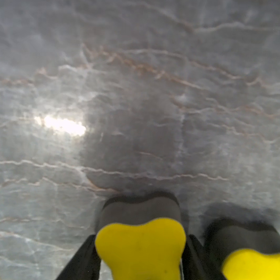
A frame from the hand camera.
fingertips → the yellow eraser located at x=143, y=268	1.7 centimeters
